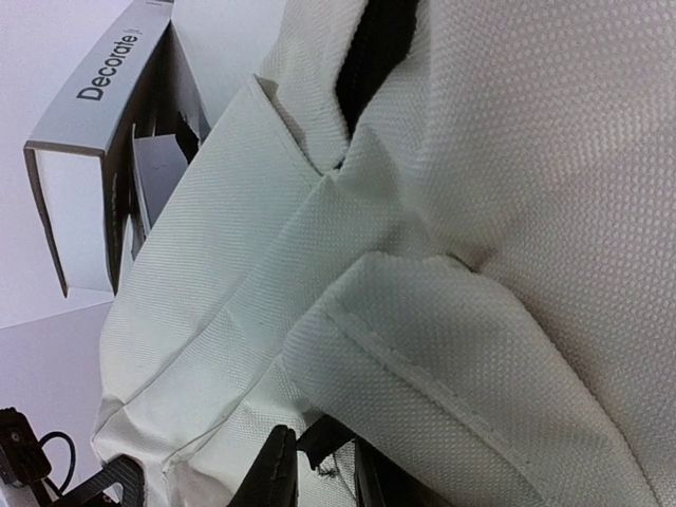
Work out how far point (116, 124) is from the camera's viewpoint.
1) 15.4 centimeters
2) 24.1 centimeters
1
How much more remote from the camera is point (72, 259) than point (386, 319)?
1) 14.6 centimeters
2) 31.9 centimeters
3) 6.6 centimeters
1
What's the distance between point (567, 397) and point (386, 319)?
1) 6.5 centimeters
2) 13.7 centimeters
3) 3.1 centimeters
3
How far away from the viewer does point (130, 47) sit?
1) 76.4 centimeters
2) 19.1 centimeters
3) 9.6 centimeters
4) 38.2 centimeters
2
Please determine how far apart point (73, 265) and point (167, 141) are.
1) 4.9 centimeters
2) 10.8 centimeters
2
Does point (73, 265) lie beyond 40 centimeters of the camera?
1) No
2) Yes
1
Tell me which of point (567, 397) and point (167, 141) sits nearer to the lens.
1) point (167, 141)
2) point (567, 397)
2
